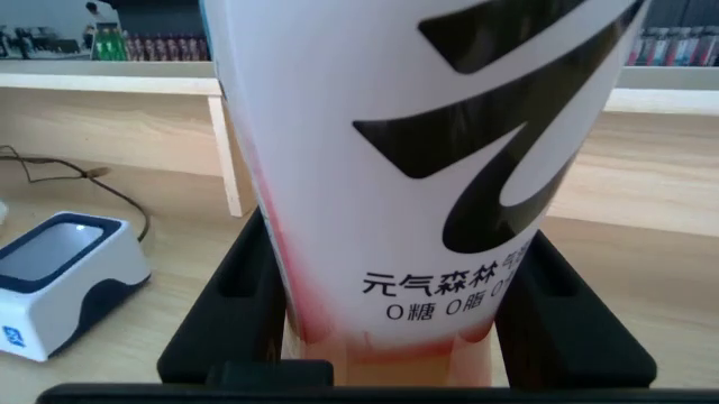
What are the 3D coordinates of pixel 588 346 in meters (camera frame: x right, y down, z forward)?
(0.043, 0.027, 0.068)

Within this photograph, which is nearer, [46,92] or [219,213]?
[219,213]

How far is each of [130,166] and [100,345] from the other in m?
0.452

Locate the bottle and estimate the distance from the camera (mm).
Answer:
[416,168], 53 mm

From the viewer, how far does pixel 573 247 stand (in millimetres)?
400

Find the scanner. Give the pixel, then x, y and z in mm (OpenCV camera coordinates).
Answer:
[62, 279], at (-236, 64, 293)

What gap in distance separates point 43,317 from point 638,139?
54.9 centimetres

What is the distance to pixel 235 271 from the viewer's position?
8.6cm

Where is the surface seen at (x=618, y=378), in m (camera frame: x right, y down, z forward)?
(0.045, 0.031, 0.064)

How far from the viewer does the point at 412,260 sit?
2.55 inches

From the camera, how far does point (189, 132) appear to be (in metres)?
0.587

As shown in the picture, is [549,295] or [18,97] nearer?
[549,295]

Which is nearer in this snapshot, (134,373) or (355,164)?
(355,164)

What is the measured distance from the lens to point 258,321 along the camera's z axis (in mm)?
73

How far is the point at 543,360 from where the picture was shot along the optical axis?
7.2cm

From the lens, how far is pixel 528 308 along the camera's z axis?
8.0 centimetres

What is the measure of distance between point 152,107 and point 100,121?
0.144 meters

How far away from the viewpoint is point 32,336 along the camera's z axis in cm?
27.7

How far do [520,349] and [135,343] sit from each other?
0.322 m
